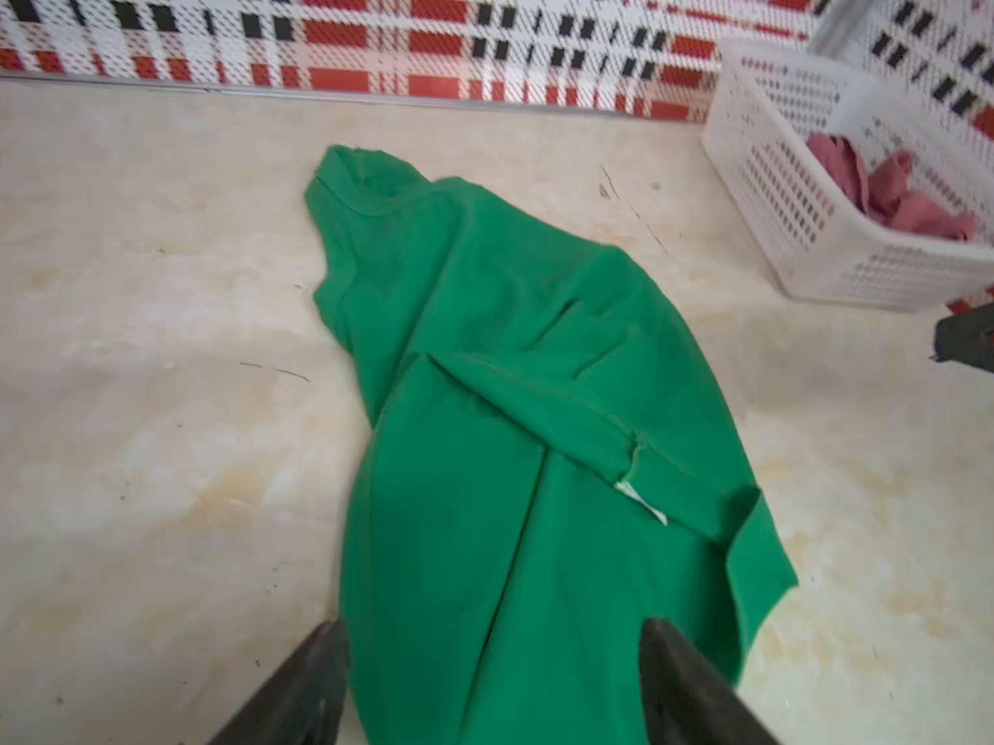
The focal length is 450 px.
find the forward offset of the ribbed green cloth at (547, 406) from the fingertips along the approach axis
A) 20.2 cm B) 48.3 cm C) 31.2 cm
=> A
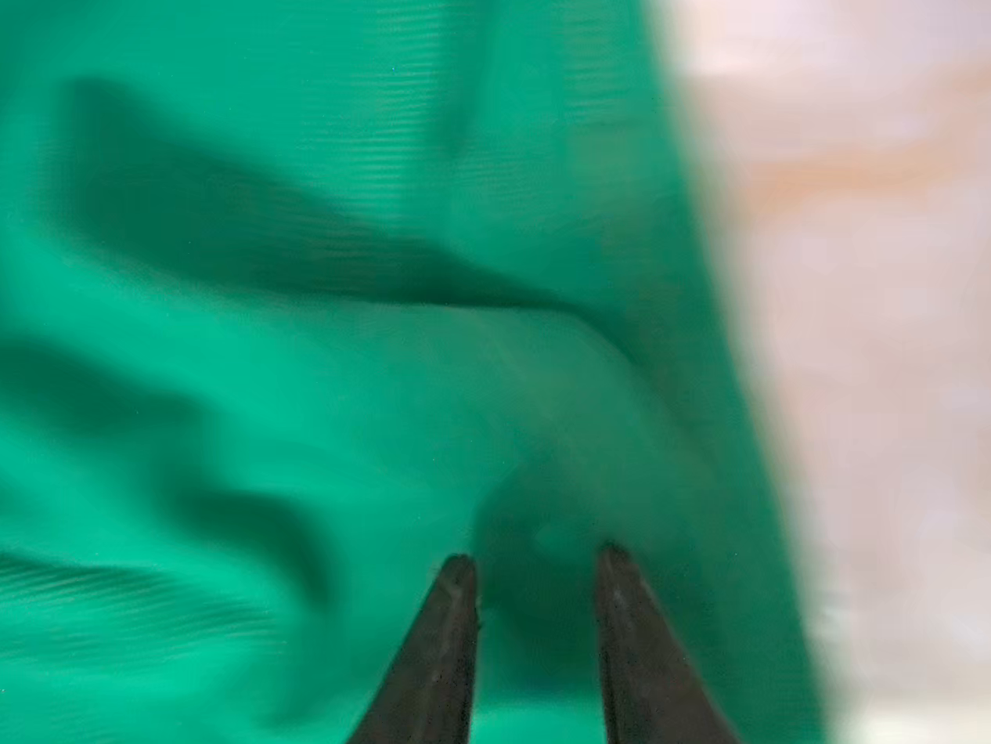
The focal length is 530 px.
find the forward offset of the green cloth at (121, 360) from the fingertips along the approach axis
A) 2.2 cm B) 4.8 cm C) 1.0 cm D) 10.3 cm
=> A
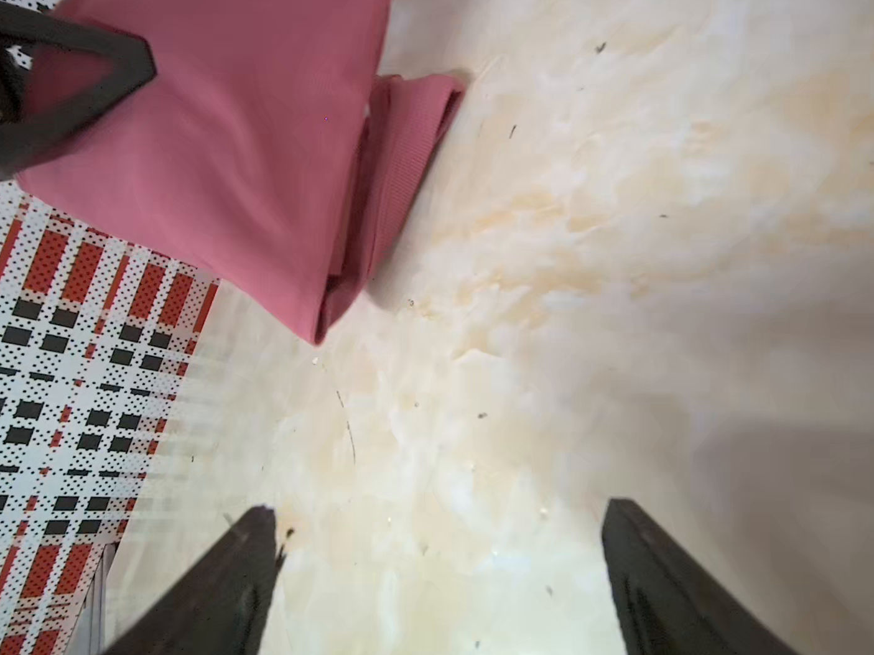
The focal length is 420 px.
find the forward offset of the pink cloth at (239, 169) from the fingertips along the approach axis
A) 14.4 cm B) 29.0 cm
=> A
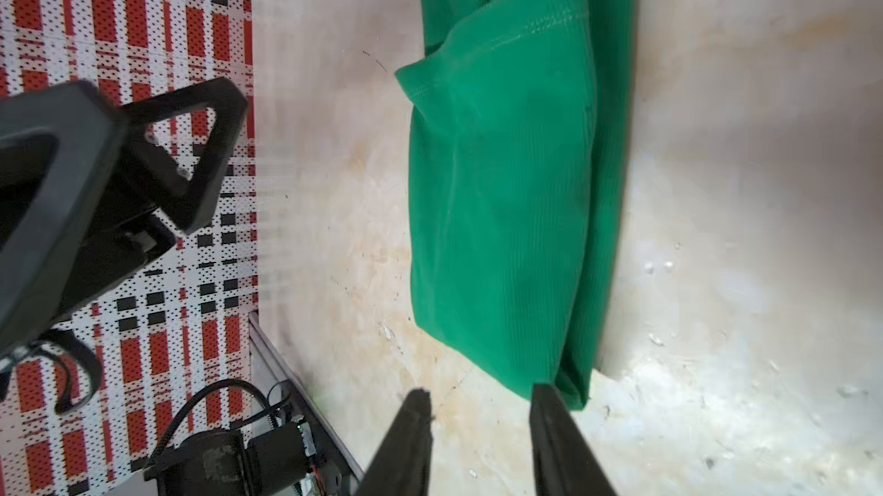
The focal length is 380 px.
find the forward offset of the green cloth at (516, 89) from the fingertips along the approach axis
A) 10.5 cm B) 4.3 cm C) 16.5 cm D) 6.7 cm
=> A
